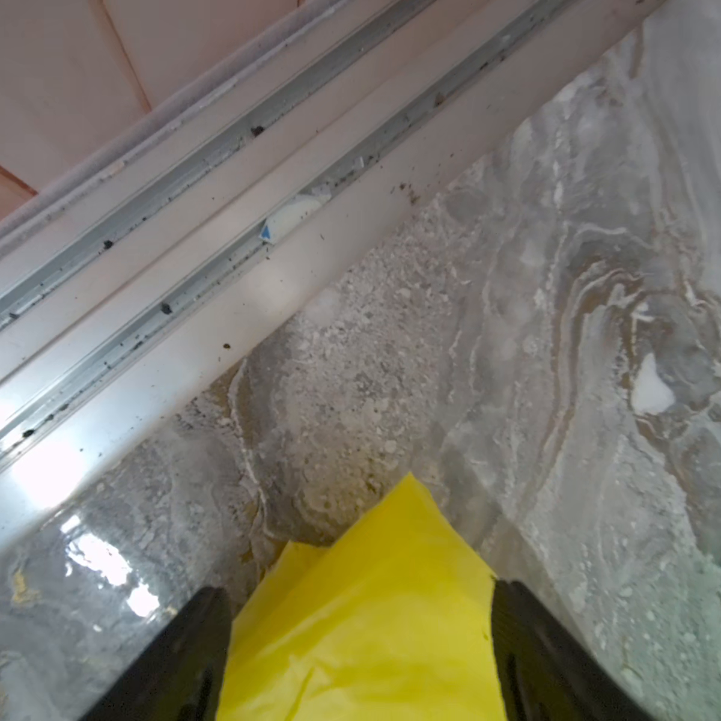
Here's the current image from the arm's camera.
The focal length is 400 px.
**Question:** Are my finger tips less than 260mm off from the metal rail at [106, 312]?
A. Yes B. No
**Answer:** A. Yes

